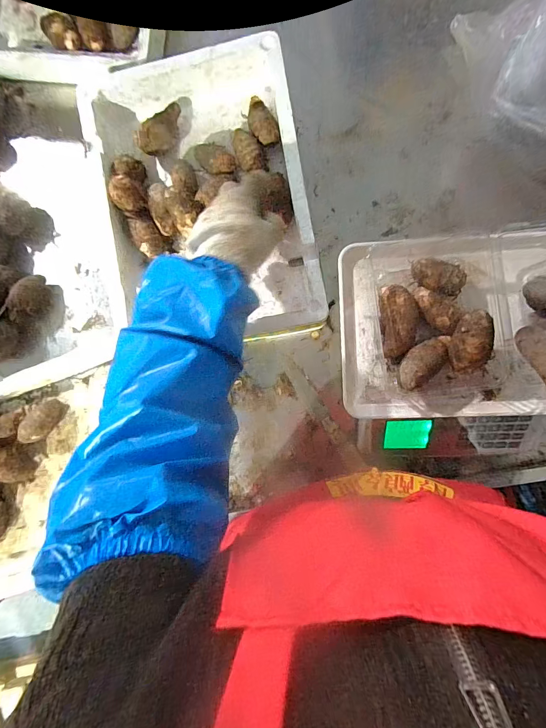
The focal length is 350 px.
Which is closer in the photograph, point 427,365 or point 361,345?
point 427,365

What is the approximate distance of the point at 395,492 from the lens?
357 millimetres

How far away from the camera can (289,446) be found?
1.676 feet

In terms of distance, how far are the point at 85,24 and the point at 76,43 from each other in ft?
0.088

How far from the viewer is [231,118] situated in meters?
0.496

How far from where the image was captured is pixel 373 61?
49.6 centimetres

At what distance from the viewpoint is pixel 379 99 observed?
498mm

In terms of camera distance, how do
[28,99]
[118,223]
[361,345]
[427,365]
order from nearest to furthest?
[427,365], [361,345], [118,223], [28,99]

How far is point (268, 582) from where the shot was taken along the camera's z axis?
20.2 centimetres

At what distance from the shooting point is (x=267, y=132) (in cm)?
46.5

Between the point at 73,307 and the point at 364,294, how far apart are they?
445 mm

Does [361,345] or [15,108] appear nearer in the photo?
[361,345]

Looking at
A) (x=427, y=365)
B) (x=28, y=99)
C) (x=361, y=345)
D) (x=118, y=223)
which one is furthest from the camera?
(x=28, y=99)

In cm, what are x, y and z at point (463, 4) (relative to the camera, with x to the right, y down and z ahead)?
(25.9, -48.7, 47.0)

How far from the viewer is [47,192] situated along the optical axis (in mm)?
553

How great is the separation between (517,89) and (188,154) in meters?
0.418

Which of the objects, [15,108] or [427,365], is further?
[15,108]

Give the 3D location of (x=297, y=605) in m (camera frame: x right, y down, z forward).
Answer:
(0.013, 0.126, 0.181)

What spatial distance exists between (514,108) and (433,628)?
525mm

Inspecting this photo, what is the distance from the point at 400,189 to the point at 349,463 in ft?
1.291

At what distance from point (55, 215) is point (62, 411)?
1.021 feet

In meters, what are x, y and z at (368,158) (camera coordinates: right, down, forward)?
(0.138, -0.298, 0.502)

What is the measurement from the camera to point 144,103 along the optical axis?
0.496 m
